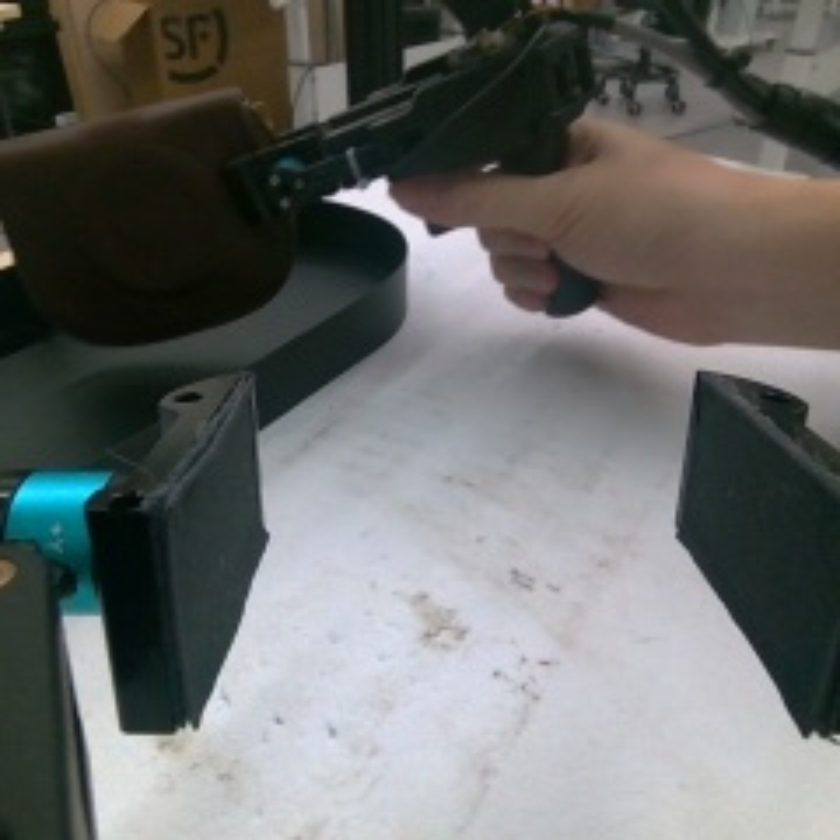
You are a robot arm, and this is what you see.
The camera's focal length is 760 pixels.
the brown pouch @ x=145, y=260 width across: 84 millimeters
